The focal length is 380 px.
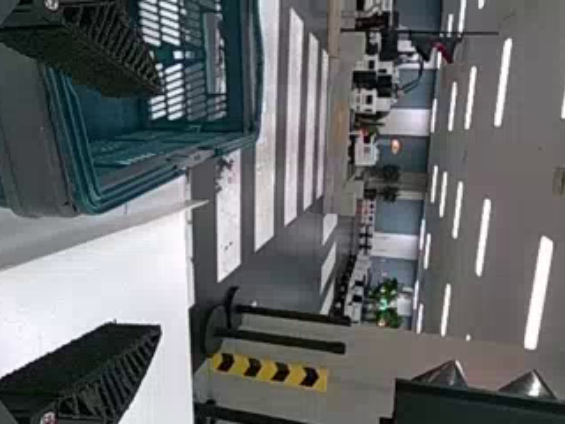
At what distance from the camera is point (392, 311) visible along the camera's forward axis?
10.342m

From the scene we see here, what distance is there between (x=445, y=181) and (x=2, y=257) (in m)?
10.484

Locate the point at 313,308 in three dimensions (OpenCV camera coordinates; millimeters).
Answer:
(535, 1635, 6491)

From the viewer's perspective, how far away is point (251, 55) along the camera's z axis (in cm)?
43.4

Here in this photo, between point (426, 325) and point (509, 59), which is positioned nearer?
point (509, 59)

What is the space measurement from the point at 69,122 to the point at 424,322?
11.922 metres

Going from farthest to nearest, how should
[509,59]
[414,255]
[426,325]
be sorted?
[414,255] > [426,325] > [509,59]

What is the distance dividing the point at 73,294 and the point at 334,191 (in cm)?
652.8

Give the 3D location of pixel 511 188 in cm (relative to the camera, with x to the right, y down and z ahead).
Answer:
(301.4, -31.4, 484.4)

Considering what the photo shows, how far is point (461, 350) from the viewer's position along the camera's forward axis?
2.690 meters

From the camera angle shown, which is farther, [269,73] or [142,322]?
[269,73]

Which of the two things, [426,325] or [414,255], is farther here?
[414,255]

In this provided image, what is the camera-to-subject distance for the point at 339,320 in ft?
8.985

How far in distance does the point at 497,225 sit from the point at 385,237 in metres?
7.429

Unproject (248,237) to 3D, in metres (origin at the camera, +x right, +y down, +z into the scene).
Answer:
(-0.272, 0.208, 3.136)

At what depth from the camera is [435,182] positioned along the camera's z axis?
11.273 metres

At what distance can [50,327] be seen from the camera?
39.3cm

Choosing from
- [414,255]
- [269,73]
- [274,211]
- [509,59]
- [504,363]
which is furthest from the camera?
[414,255]

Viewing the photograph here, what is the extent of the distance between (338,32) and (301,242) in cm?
333.0

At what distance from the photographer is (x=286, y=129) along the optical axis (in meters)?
4.001

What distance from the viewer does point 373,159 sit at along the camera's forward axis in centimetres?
936.3

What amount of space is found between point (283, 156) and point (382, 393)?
7.946 ft

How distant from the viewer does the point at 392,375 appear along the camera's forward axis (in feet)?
7.925
